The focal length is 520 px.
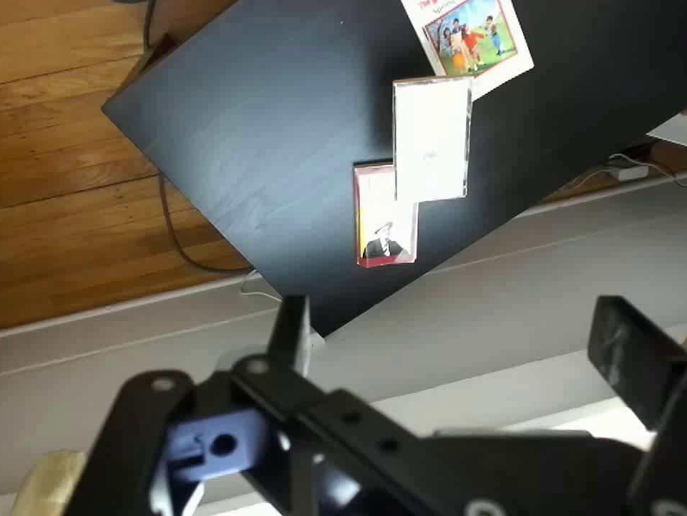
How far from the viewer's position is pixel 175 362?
4.181 feet

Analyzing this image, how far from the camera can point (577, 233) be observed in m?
1.348

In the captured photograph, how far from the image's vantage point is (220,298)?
1468 mm

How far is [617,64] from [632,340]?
32.83 inches

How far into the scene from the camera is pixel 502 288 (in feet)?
4.007

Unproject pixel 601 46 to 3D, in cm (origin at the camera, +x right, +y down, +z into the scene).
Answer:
(39.5, -32.3, 80.0)

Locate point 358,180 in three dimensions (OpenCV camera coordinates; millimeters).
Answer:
(24, -125, 843)

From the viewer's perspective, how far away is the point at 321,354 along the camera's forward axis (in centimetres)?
114.0

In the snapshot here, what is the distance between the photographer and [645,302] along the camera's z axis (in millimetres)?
1110

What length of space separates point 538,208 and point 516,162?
644 millimetres

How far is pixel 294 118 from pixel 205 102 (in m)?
0.129

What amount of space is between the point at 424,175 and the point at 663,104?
0.450 meters

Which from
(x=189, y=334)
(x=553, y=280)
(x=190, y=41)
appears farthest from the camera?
(x=189, y=334)

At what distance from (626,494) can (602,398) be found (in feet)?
3.125

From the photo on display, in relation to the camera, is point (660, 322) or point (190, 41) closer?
point (190, 41)

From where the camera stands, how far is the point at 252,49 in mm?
731

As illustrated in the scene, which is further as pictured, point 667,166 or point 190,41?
point 667,166

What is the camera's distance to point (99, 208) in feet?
4.621

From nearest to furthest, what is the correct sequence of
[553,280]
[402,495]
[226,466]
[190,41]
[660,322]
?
1. [402,495]
2. [226,466]
3. [190,41]
4. [660,322]
5. [553,280]

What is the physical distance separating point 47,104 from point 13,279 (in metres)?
0.522

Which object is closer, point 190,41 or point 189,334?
point 190,41

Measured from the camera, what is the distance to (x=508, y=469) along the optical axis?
8.7 centimetres

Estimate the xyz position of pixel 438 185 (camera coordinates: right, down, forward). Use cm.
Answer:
(13.9, -10.6, 76.8)
